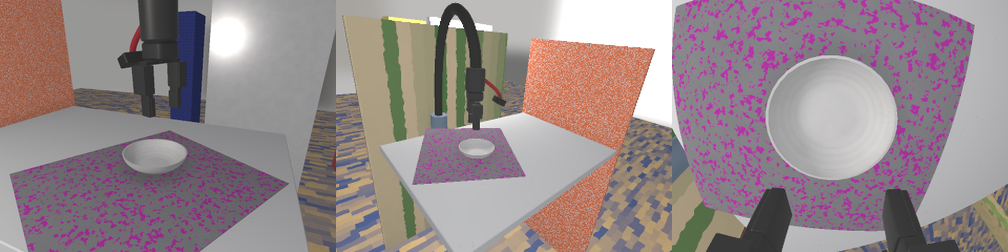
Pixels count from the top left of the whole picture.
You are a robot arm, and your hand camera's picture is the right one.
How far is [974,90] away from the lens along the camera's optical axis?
0.21 metres

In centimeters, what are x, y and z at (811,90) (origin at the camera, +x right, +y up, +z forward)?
(-3.3, 4.1, 21.0)

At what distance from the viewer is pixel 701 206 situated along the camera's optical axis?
418 mm

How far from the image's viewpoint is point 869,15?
0.18 metres

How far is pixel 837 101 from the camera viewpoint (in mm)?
215

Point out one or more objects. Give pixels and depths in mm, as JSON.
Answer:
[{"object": "bowl", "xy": [831, 117], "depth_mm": 222}]

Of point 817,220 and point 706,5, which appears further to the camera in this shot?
point 817,220

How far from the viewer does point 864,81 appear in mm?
195

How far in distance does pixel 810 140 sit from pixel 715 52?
0.18m

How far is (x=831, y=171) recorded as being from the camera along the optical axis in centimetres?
22.4

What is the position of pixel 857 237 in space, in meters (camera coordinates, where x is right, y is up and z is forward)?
(0.031, -0.221, 0.317)

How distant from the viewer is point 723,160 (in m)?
0.25

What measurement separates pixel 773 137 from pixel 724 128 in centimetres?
9.8

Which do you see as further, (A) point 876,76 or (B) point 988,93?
(B) point 988,93

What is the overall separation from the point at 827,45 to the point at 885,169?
18.3 cm

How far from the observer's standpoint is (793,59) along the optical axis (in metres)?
0.20

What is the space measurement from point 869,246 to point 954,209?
1.75 meters
